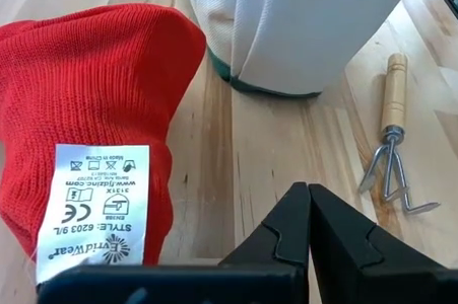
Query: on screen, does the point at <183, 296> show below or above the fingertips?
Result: below
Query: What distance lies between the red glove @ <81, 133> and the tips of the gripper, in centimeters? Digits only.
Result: 7.8
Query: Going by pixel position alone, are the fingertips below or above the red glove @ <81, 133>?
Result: below
